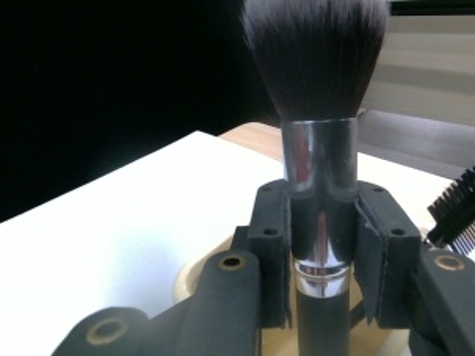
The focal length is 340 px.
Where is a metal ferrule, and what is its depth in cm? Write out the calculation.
Pixel: (319, 141)
Opposite edges: (319, 121), (319, 297)
Size in pixels = 297 - 121 = 176 px
Real size ≈ 4.5 cm
Depth = focal length · real size / size in pixels = 340 · 4.5 / 176 = 8.7 cm
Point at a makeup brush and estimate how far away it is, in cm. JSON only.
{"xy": [314, 38], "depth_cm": 7.2}
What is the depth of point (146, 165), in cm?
45.4
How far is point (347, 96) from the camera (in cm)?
8.1
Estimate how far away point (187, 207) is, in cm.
35.7
